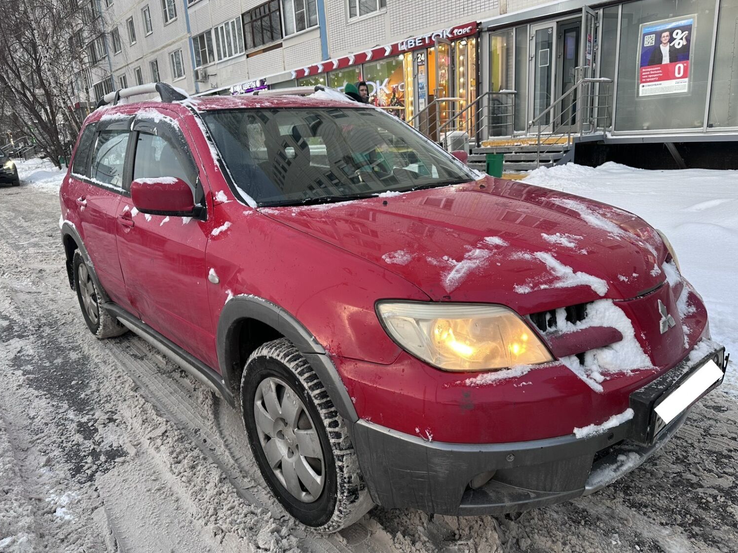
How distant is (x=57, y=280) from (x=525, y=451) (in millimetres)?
6127

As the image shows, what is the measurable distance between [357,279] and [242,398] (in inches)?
35.8

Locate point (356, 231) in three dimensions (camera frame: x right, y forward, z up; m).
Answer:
(-0.05, 1.98, 0.17)

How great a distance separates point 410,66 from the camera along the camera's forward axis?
1517cm

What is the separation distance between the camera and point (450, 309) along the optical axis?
5.32ft

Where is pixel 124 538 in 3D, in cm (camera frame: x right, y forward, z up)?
(-100, 211, -107)

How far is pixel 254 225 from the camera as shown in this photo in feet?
7.06

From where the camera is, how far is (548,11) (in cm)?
1154

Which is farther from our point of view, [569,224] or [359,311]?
[569,224]

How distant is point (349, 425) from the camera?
5.67 feet

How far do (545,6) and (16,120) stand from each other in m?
26.1

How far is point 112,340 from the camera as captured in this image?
4.17m

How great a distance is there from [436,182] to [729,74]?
1025cm

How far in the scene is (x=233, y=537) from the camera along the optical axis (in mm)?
2078

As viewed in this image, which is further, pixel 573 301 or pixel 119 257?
pixel 119 257

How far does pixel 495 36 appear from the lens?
12895mm

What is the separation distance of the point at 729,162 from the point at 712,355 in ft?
34.3

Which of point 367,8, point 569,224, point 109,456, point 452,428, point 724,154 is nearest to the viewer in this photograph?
point 452,428

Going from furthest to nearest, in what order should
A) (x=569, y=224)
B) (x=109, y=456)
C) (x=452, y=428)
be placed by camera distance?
(x=109, y=456) > (x=569, y=224) > (x=452, y=428)

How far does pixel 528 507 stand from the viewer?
64.8 inches

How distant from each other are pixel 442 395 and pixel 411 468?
280 millimetres

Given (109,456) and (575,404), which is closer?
(575,404)

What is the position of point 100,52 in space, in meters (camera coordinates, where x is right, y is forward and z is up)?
(-19.61, 37.72, 16.36)
